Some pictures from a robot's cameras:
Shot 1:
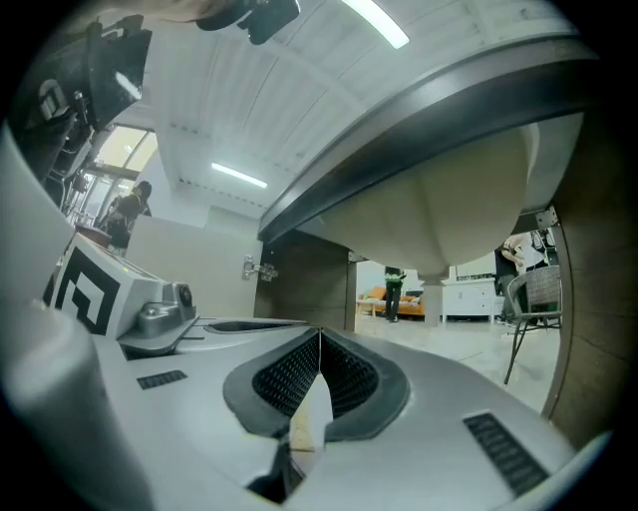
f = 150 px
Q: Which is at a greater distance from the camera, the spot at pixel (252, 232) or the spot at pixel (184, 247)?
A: spot at pixel (252, 232)
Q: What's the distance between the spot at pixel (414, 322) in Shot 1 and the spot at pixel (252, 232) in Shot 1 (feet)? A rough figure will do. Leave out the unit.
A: 15
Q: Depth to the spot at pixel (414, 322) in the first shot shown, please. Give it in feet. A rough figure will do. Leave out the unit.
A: 8
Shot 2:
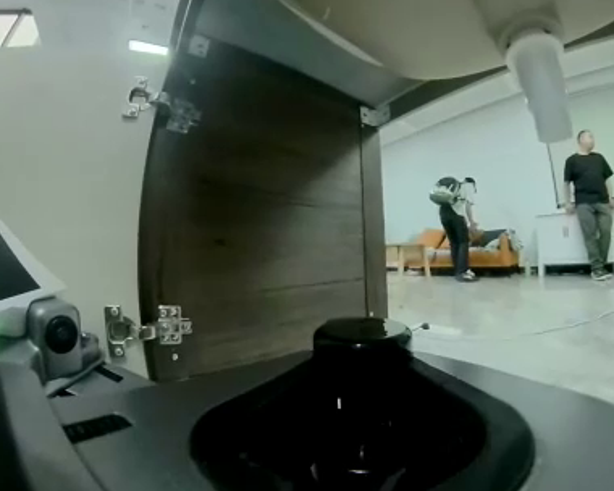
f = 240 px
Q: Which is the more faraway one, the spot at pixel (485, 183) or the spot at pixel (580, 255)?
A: spot at pixel (485, 183)
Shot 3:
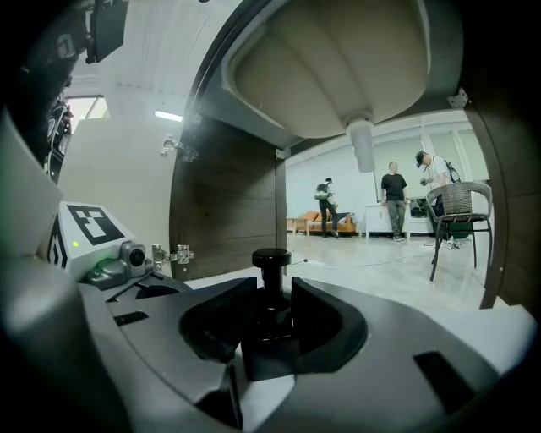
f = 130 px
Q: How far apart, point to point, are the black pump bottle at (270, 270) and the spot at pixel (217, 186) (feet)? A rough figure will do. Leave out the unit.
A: 1
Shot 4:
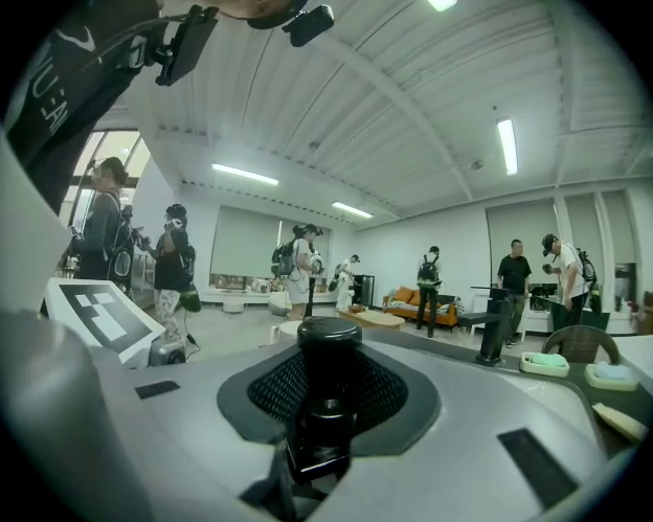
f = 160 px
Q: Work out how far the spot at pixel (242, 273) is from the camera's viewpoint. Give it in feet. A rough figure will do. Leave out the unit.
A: 13
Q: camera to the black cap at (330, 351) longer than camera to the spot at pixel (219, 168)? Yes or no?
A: No.
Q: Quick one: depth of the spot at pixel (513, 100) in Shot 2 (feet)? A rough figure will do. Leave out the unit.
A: 8
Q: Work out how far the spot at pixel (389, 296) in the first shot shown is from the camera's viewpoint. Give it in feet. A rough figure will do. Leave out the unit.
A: 9
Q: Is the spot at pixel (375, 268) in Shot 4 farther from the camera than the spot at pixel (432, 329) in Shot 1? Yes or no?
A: Yes.
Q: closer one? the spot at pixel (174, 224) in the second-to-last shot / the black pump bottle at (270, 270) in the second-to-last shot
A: black pump bottle at (270, 270) in the second-to-last shot
